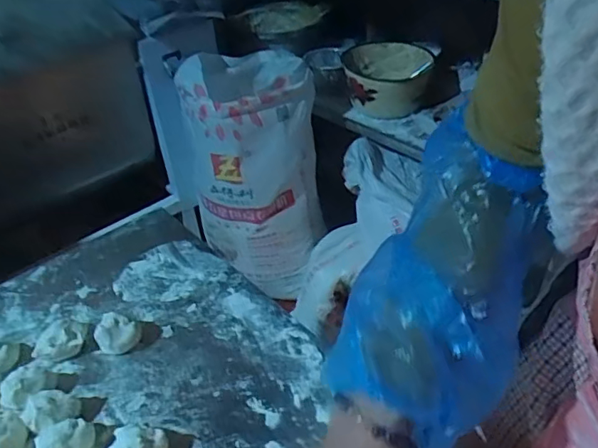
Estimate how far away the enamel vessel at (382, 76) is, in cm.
131.0
